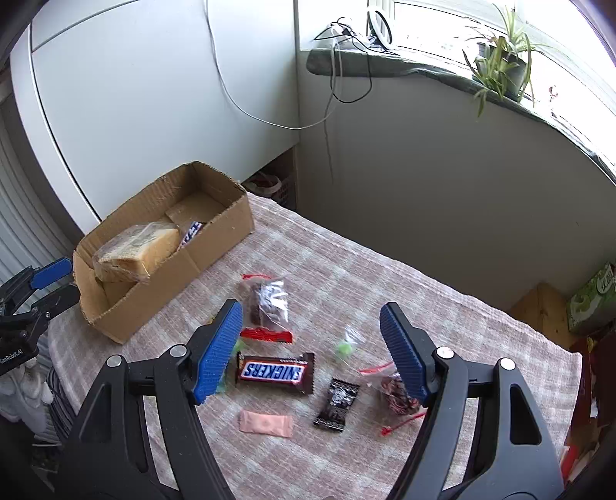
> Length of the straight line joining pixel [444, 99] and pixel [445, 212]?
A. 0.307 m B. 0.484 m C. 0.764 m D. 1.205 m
A
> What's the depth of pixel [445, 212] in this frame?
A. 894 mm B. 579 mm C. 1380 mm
B
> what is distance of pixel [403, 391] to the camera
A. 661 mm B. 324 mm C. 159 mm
C
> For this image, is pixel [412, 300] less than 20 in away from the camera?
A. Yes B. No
A
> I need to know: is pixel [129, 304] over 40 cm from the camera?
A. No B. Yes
A
